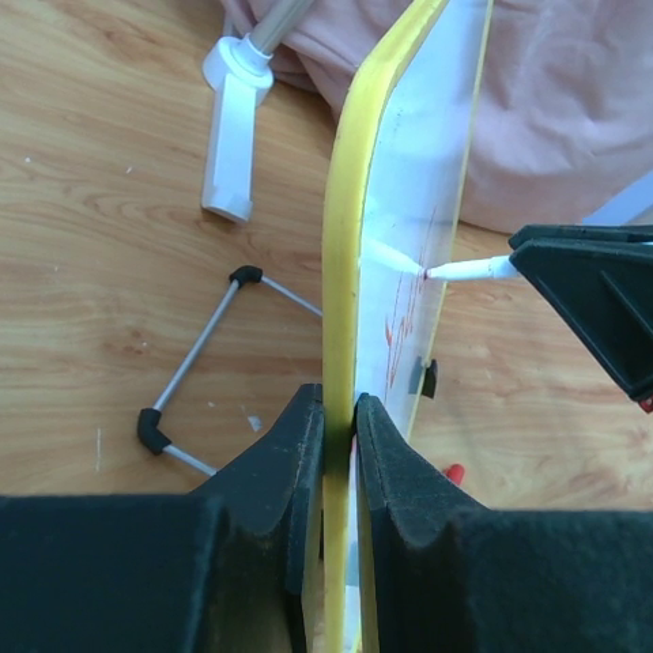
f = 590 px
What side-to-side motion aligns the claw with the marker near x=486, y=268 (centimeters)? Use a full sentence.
The side-to-side move that centers the gripper on the marker near x=486, y=268 is 6.1 centimeters right.
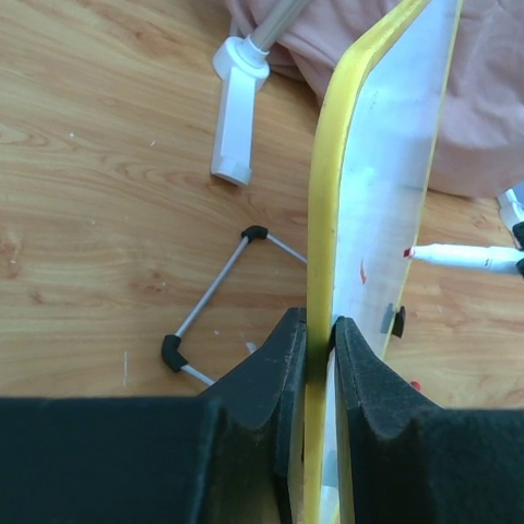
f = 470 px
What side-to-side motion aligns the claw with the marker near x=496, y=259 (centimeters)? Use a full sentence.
The side-to-side move that centers the gripper on the marker near x=496, y=259 is 6.0 centimeters right.
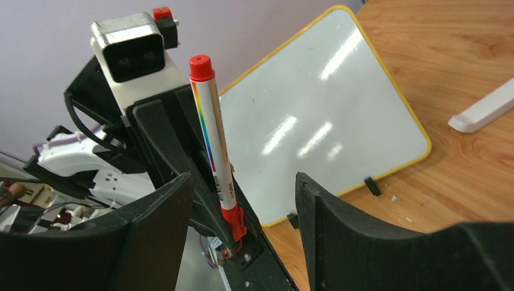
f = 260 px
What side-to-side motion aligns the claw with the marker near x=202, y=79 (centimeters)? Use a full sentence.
The side-to-side move that centers the gripper on the marker near x=202, y=79 is 1.4 centimeters left.
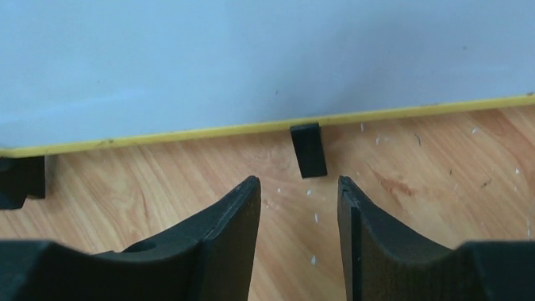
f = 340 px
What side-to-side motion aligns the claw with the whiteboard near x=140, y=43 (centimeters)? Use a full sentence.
The side-to-side move that centers the gripper on the whiteboard near x=140, y=43 is 6.2 centimeters left.
